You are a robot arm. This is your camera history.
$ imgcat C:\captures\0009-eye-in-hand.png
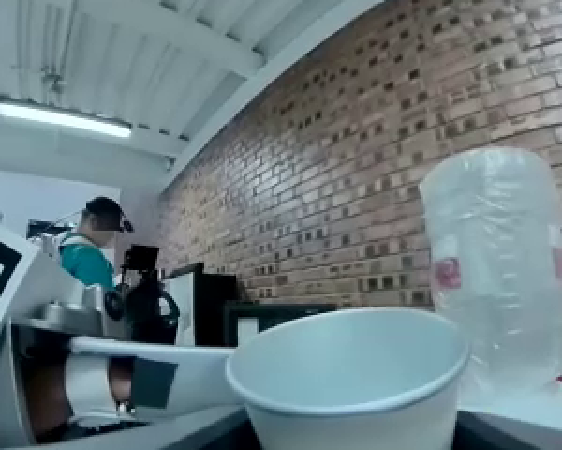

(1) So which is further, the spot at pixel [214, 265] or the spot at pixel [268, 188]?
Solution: the spot at pixel [214, 265]
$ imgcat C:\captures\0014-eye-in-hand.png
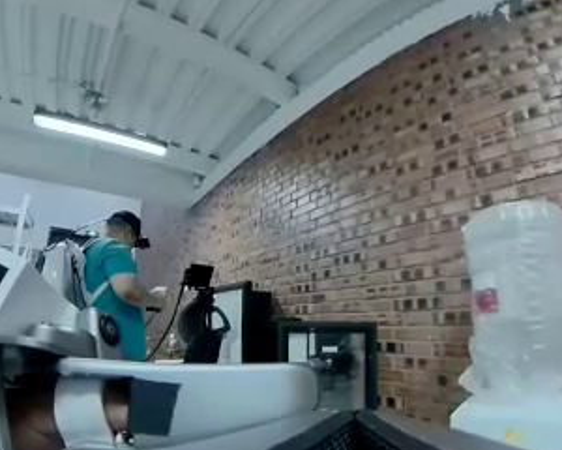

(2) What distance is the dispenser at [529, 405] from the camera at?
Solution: 0.33 m
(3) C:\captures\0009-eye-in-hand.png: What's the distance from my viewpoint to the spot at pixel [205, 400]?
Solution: 0.10 m
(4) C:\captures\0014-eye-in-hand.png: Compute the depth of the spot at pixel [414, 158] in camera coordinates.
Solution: 1.13 m
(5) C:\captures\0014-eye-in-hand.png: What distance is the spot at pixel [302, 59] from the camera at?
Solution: 2.02 m
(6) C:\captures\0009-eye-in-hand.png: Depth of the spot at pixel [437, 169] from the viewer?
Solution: 0.47 m
